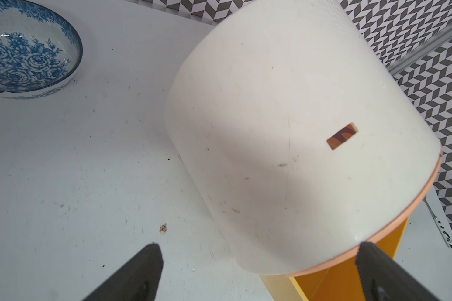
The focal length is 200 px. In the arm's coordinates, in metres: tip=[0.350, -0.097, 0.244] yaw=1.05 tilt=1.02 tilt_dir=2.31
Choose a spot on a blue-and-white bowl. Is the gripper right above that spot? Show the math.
Blue-and-white bowl: at (12, 47)
Going straight down, the gripper lands at: (174, 245)
Error right in the image ≈ -0.232 m
Error up in the image ≈ 0.208 m
Image right, in the arm's axes = (cos(yaw), sin(yaw)) = (cos(1.05), sin(1.05)) = (0.498, 0.867)
Image up, in the arm's axes = (-sin(yaw), cos(yaw)) = (-0.867, 0.498)
Move = error right × image right + error up × image up = -0.232 × (0.498, 0.867) + 0.208 × (-0.867, 0.498) = (-0.296, -0.098) m
New position = tip + move = (0.350, -0.097) + (-0.296, -0.098) = (0.054, -0.195) m
Length of the move = √((-0.296)² + (-0.098)²) = 0.312 m
Lined up (within 0.02 m)? 0.312 ≥ 0.02, so no
